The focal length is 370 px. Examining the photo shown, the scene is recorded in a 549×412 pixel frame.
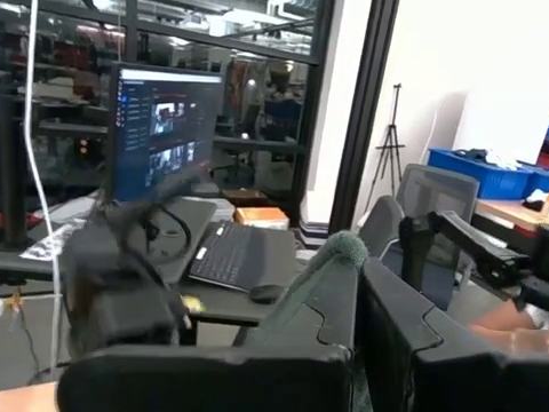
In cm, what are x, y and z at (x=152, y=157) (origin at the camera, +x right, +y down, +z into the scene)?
(-31.9, -12.8, 101.7)

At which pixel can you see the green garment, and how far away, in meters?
(339,262), 0.095 meters

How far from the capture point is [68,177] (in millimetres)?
3163

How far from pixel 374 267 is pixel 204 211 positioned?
1344mm

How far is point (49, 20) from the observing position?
310.8cm

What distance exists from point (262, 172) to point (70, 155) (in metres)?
1.636

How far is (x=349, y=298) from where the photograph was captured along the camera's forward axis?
0.075 m

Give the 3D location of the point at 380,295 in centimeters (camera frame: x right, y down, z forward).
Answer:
(2.2, 1.9, 7.6)

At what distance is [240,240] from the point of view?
51.40 inches

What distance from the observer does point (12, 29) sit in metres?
2.921

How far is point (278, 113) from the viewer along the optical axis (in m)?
3.607

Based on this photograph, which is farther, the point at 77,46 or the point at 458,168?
the point at 77,46

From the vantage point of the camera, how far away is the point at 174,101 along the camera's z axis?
1.066 m

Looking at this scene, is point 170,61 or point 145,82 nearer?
point 145,82

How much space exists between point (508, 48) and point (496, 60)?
0.126 m

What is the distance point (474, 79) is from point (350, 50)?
1.170m

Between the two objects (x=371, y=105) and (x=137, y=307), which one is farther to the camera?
(x=371, y=105)

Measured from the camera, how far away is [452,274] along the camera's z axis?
216.6 cm
